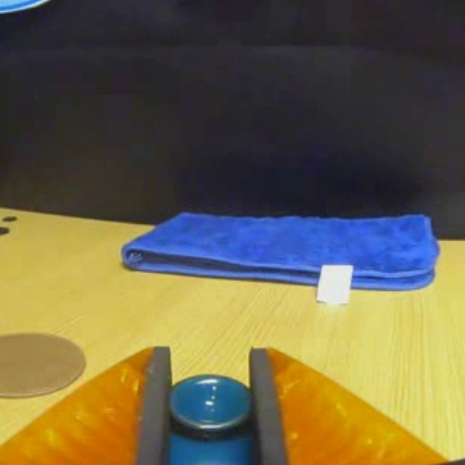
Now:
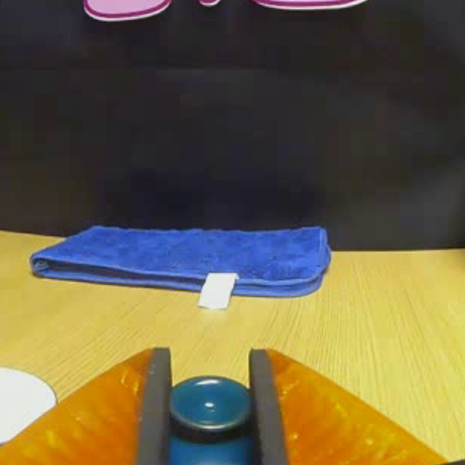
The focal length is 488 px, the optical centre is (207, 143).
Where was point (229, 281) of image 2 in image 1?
[346, 273]
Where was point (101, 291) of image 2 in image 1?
[204, 286]
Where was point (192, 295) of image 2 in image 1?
[306, 288]
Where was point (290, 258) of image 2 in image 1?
[403, 248]
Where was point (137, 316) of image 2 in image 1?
[254, 312]
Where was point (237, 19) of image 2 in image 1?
out of view
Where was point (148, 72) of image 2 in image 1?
[249, 50]
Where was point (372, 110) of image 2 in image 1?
out of view
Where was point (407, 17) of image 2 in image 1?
out of view
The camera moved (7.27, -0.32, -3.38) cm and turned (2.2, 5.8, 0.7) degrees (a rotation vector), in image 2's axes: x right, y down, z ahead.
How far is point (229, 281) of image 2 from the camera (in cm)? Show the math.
Match in image 1: (346, 273)
Lens distortion: too large to triangulate
Estimated depth ≈ 52.8 cm
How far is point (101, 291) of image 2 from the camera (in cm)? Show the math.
Match in image 1: (204, 286)
Lens distortion: too large to triangulate
Estimated depth ≈ 54.3 cm
